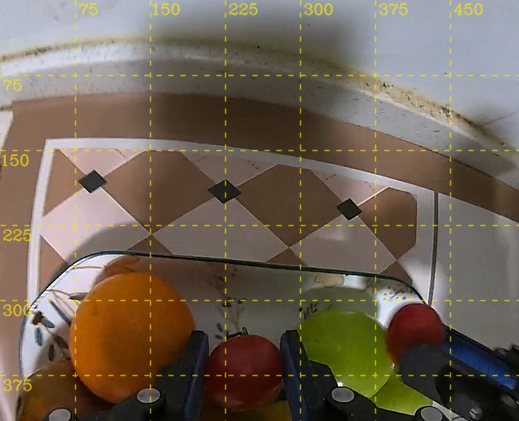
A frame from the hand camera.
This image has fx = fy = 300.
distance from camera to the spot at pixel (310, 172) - 19.3 centimetres
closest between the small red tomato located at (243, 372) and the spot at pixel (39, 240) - the small red tomato located at (243, 372)
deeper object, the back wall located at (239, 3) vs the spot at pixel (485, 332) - the spot at pixel (485, 332)
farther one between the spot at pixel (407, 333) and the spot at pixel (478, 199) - the spot at pixel (478, 199)
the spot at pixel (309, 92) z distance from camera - 17.1 centimetres
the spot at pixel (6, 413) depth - 12.1 centimetres
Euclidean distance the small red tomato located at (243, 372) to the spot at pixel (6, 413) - 20.6 centimetres
